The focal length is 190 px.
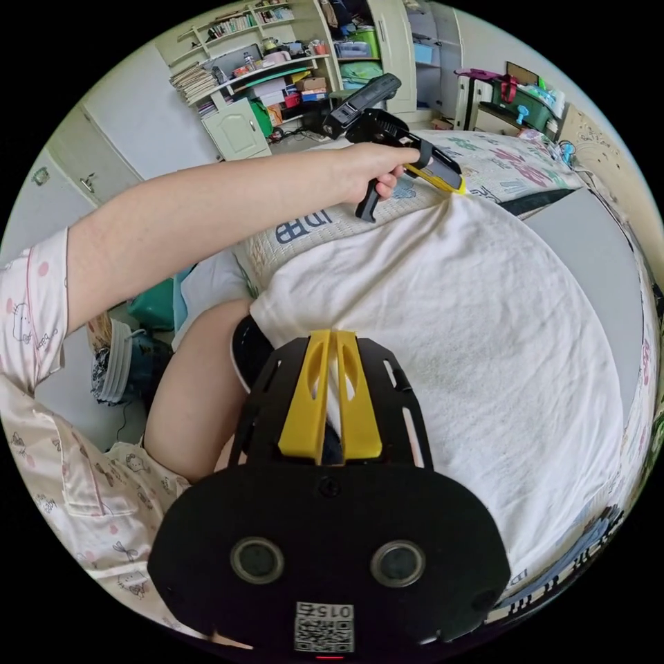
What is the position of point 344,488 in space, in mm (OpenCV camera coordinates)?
(4, 41, 44)

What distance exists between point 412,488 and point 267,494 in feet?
0.13

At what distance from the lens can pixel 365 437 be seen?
0.06 meters

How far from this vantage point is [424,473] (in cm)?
4.6

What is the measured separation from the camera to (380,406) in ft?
0.24

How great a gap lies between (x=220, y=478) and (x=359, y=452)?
4.5 cm

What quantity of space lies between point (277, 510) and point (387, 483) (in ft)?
0.10

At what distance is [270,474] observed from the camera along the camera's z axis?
47 millimetres

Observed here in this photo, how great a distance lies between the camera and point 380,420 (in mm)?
69

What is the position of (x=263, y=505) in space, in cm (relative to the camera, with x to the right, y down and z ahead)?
(-1.7, 4.5, 3.9)

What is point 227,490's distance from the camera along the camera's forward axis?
42mm

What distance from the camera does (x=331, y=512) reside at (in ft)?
0.13

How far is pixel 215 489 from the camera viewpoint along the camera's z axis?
0.04 metres

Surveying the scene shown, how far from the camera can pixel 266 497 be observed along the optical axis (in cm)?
4.1

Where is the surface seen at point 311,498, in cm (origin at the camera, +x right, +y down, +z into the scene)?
(-0.4, 4.3, 4.2)
